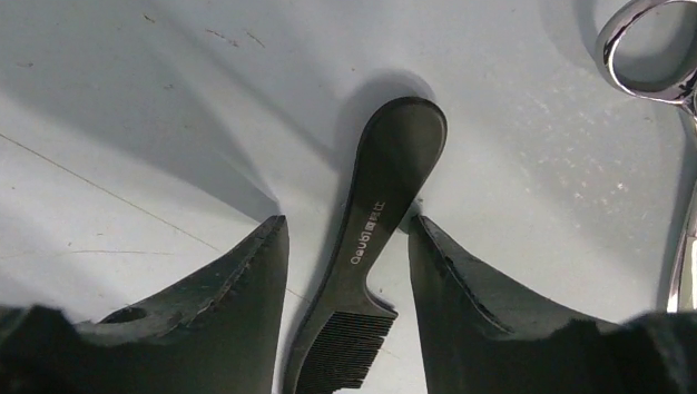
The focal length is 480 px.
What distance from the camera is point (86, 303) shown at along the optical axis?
0.615 feet

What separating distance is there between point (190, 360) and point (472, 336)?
1.62 inches

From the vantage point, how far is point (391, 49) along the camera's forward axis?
4.31 inches

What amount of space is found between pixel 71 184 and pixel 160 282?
0.165 feet

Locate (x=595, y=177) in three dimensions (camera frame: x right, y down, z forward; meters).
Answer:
(0.069, -0.006, 0.133)

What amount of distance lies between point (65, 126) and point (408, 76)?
3.65 inches

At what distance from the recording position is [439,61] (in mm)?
111

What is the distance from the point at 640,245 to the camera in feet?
0.499

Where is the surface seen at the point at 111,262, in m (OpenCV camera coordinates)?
(-0.083, 0.023, 0.169)

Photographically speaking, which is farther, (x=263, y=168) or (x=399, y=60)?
(x=263, y=168)

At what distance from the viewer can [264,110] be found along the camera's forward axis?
0.403ft

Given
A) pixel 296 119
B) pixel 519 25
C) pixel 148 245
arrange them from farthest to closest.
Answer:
pixel 148 245 > pixel 296 119 > pixel 519 25

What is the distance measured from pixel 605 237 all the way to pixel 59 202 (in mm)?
172

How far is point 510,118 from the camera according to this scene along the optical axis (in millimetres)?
121

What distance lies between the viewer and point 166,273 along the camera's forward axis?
17.3cm

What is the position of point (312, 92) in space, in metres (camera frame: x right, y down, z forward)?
(-0.009, -0.026, 0.118)

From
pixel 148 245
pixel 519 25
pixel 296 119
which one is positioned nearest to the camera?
pixel 519 25

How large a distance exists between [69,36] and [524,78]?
108mm

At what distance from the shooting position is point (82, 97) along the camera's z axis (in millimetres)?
122

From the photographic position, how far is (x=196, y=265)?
16.9cm

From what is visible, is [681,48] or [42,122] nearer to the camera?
[681,48]

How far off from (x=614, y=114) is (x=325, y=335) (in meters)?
0.129

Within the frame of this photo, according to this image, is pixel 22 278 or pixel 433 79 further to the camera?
pixel 22 278
